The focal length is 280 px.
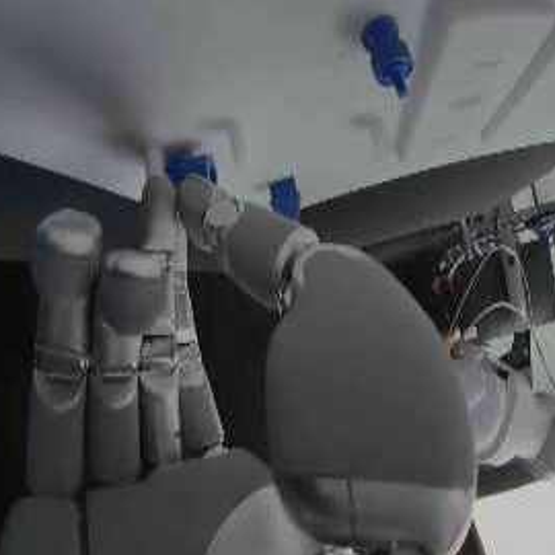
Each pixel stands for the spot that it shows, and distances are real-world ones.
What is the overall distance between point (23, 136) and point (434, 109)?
0.651ft

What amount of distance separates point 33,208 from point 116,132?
0.091 m

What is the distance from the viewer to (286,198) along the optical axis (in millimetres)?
194

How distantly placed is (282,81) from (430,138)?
12.2cm

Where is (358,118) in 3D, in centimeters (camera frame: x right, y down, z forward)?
(4.6, -6.9, 14.2)

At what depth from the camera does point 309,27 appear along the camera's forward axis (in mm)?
81

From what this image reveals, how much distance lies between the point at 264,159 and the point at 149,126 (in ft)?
0.244

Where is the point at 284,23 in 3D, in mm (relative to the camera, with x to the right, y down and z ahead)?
(5, -67, 78)

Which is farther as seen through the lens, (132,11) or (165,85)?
(165,85)

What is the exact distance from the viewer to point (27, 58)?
5.1 centimetres

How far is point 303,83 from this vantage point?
0.108 meters

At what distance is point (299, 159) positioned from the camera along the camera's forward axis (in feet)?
0.571

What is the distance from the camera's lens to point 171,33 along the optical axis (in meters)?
0.069

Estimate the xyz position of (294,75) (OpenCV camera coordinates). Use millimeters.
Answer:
(9, -65, 102)

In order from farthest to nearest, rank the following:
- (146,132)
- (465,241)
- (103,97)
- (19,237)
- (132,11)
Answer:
(465,241)
(19,237)
(146,132)
(103,97)
(132,11)

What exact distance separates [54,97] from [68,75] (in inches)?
0.46

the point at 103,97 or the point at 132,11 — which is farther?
the point at 103,97

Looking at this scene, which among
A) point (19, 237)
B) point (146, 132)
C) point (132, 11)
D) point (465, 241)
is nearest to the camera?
point (132, 11)

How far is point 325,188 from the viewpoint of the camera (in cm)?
23.3

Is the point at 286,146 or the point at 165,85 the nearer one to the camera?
the point at 165,85

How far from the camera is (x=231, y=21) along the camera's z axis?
72mm

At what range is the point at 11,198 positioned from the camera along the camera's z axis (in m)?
0.109
